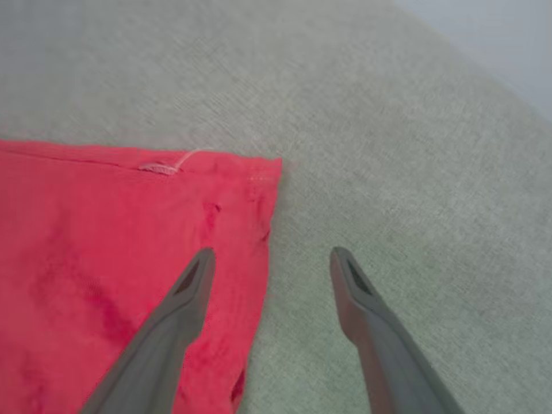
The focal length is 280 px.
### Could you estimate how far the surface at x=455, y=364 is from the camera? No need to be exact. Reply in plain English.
0.16 metres or so.

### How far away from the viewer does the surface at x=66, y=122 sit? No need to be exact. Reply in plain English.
I'd estimate 0.17 metres.

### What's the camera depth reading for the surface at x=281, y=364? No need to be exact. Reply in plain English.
Estimated at 0.15 metres.

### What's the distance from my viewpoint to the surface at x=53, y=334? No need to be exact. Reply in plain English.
I'd estimate 0.15 metres.

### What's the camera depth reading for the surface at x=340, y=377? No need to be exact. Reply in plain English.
Close to 0.15 metres.

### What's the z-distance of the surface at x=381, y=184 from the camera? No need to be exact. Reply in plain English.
0.18 metres or so.

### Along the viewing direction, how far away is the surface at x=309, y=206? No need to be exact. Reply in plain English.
It's roughly 0.17 metres from the lens.

